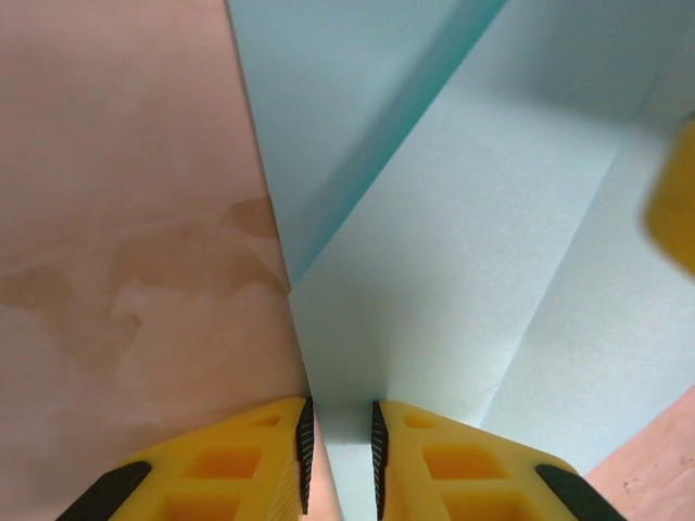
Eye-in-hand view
nearest pick (pixel (224, 139), pixel (472, 342)):
pixel (224, 139)
nearer item, pixel (679, 119) vs pixel (121, 220):
pixel (121, 220)
pixel (516, 167) vs pixel (216, 85) closest:
pixel (216, 85)
Distance (pixel (538, 206), pixel (121, 220)) (centimeters):
9
